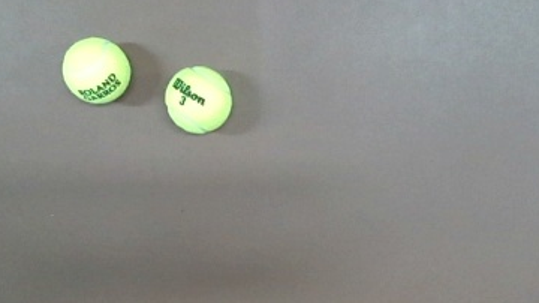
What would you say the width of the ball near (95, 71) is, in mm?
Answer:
67 mm
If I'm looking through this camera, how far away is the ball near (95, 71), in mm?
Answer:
586 mm
